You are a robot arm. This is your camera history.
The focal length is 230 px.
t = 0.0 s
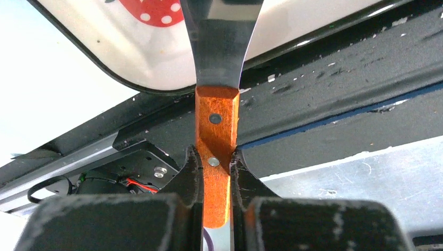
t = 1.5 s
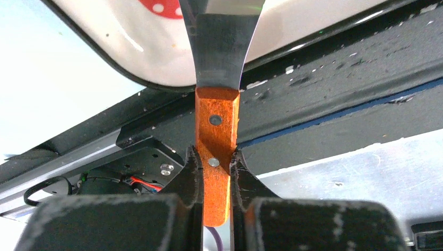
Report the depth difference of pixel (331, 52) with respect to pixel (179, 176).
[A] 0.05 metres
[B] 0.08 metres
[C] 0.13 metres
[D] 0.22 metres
[A] 0.05 metres
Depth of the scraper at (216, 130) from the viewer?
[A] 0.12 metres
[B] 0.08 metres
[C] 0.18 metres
[A] 0.12 metres
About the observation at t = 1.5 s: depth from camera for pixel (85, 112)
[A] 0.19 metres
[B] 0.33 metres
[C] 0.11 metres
[A] 0.19 metres
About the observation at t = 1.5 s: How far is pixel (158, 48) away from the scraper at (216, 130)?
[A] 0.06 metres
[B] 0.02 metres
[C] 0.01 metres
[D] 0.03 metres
[A] 0.06 metres
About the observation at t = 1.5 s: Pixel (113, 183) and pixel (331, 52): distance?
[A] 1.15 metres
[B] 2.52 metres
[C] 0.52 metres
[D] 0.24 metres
[D] 0.24 metres
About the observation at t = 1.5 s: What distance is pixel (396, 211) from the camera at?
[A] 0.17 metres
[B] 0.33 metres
[B] 0.33 metres
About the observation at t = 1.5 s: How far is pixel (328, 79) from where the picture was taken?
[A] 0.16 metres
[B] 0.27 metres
[A] 0.16 metres
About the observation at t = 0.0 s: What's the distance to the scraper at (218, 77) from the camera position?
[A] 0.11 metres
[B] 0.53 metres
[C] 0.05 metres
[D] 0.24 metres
[A] 0.11 metres
